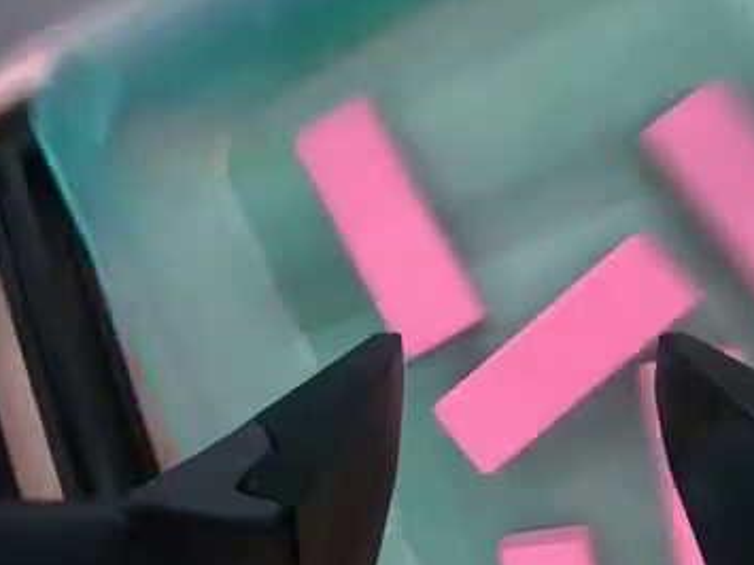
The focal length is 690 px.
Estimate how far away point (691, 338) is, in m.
0.103
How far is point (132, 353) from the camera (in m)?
0.235
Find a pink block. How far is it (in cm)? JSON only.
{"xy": [631, 296], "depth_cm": 18.7}
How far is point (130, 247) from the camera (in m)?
0.233
